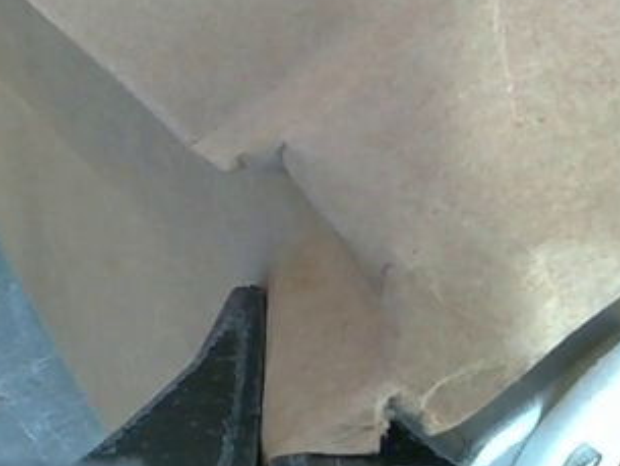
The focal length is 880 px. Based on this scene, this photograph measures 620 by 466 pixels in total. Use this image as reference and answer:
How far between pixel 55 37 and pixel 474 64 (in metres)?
0.06

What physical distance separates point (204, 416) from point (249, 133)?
34 mm

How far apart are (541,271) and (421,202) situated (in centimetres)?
1.4

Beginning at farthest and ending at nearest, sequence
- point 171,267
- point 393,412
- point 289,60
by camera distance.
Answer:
point 171,267 → point 289,60 → point 393,412

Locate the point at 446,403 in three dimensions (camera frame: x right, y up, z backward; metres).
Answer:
(0.014, -0.017, -0.091)

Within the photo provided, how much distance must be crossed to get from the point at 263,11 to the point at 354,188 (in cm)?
3.3

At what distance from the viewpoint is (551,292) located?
0.285 ft

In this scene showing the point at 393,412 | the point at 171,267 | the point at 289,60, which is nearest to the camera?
the point at 393,412

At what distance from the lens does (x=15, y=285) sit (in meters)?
0.34

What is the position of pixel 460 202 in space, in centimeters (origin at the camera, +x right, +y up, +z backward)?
(1.5, 0.3, -9.0)

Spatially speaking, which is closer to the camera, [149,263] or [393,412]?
[393,412]

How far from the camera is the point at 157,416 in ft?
0.30

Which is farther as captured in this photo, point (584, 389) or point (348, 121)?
point (584, 389)

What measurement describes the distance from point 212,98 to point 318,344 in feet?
0.11

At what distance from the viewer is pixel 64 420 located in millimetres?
349

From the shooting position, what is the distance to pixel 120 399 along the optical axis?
0.17 m

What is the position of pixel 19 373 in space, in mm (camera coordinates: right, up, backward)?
(-114, -55, -342)

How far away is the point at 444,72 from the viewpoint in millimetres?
97

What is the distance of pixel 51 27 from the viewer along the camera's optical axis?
12.5 centimetres

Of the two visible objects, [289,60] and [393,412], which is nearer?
[393,412]

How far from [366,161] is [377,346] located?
0.02m

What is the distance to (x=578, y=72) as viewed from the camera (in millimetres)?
97

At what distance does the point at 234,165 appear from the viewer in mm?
106
